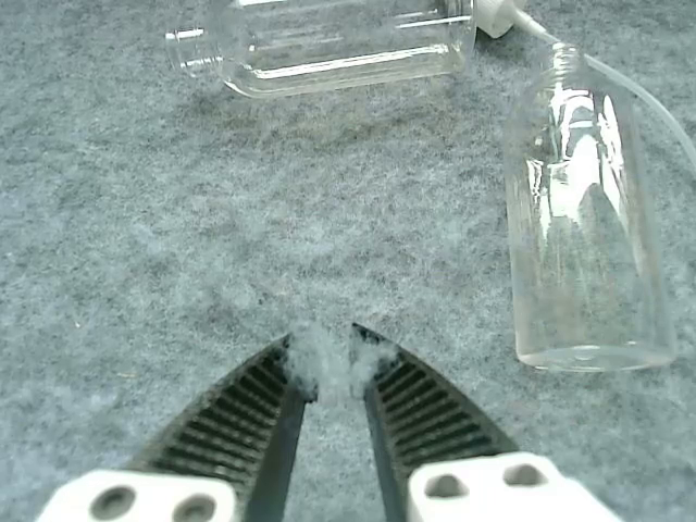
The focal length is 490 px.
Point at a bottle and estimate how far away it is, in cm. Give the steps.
Pixel: (269, 48)
Opposite edges: (168, 48), (472, 48)
Size in pixels = 472 - 168 = 304 px
True size ≈ 13.0 cm
Distance = focal length × true size / size in pixels = 490 × 13.0 / 304 = 21.0 cm
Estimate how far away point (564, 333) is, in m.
0.138
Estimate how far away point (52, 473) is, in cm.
15.3
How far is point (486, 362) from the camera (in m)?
0.162
